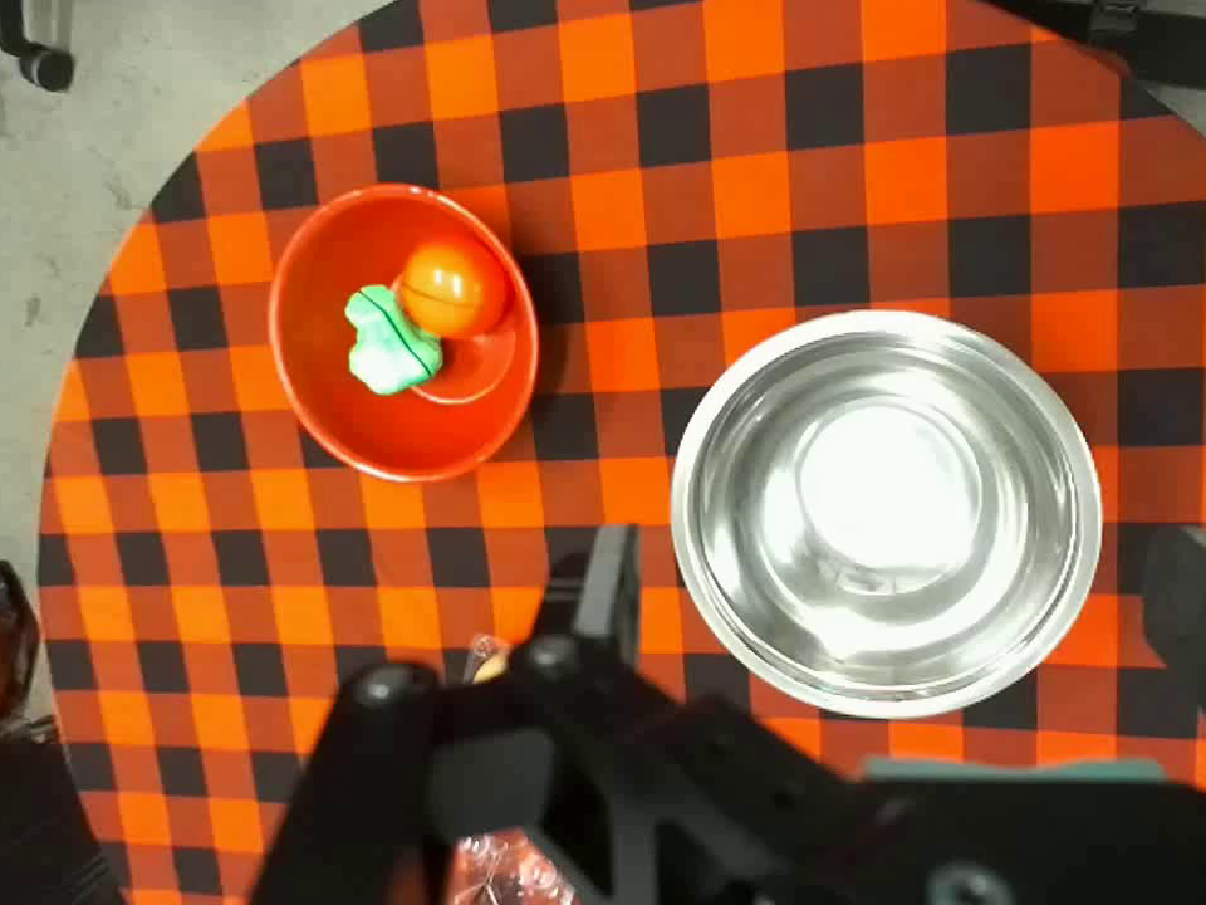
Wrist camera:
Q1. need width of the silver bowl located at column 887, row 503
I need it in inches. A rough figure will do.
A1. 8

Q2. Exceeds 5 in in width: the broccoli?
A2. no

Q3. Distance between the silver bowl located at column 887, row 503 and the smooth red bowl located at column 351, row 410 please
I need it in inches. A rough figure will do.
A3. 12

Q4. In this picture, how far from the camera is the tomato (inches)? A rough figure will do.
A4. 20

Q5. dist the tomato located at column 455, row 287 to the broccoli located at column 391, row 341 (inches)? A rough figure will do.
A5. 2

